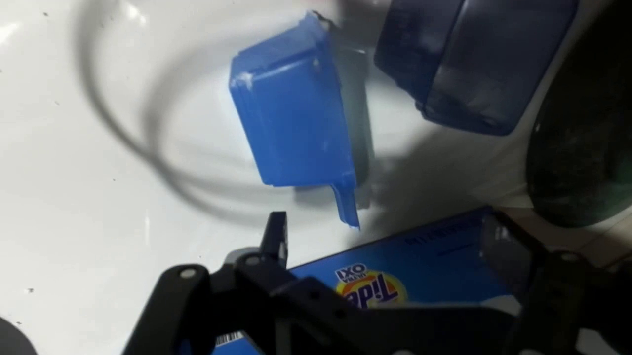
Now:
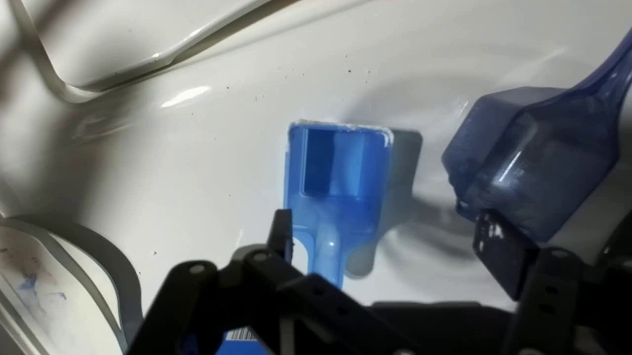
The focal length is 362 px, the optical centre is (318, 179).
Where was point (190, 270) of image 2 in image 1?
on the gripper
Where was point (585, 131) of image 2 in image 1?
out of view
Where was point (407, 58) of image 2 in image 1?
out of view
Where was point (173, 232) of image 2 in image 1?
[46, 254]
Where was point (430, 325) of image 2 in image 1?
on the gripper
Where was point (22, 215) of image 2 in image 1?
out of view
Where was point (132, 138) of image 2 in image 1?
out of view
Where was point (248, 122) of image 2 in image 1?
[104, 66]
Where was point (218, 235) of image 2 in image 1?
[117, 236]
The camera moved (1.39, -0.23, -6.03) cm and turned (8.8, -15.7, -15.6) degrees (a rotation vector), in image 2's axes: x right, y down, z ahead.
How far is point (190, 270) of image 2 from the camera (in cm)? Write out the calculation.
Match in image 1: it moves with the camera, so can't triangulate
Depth by eye ≈ 10.7 cm
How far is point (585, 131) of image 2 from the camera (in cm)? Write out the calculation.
Match in image 1: out of view, so can't triangulate
Depth by eye ≈ 18.5 cm
